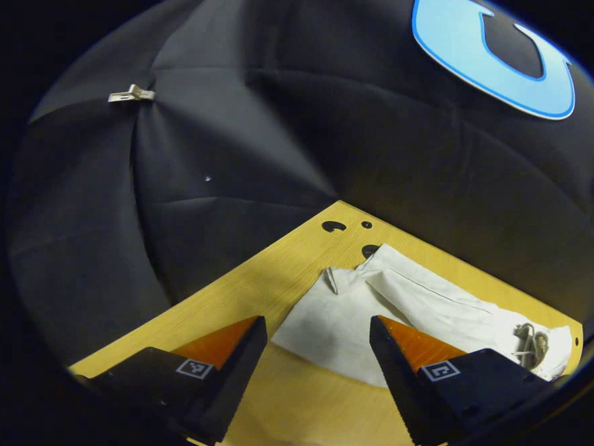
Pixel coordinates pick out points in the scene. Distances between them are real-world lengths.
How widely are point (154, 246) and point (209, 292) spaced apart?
393 mm

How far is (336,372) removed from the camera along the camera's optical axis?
0.525 ft

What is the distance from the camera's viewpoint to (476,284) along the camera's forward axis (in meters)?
0.299

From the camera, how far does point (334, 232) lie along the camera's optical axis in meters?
0.383

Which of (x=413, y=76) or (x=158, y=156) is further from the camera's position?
(x=158, y=156)

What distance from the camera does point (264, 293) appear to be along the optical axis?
246mm

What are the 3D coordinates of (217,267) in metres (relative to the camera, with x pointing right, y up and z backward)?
(-0.231, -0.143, -0.576)

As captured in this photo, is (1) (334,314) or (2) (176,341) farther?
(1) (334,314)

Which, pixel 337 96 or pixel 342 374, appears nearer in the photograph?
pixel 342 374

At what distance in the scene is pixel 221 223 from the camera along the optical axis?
518mm

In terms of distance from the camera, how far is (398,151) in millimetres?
319

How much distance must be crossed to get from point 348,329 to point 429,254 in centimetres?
27.3

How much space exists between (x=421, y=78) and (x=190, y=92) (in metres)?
0.438

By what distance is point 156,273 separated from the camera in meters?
0.528

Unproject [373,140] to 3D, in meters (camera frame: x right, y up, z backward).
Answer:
(0.131, 0.166, -0.333)

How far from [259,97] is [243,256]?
45.0 cm

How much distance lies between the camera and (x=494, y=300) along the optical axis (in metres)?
0.256

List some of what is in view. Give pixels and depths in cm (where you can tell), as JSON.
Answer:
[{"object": "white trousers", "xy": [362, 307], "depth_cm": 23.5}, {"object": "drawstring", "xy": [530, 343]}, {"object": "wooden table", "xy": [295, 407]}]
